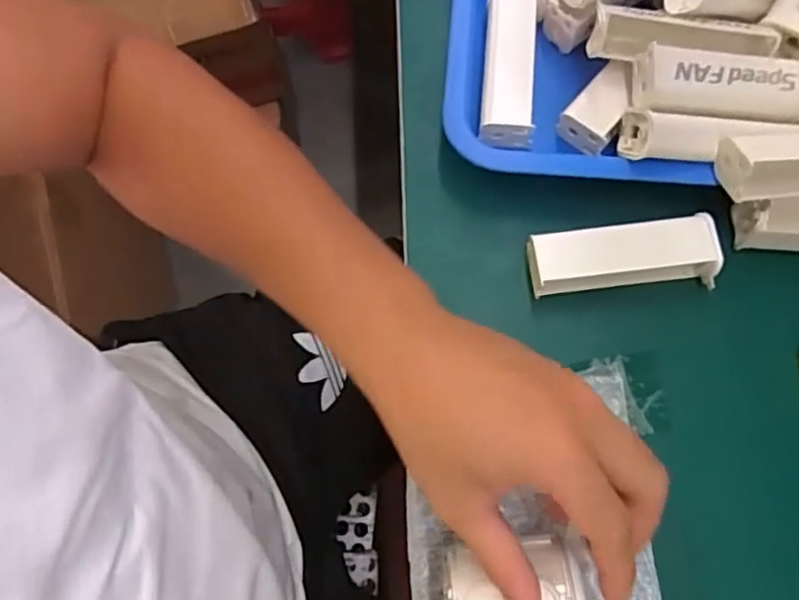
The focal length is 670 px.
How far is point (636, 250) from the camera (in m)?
0.37
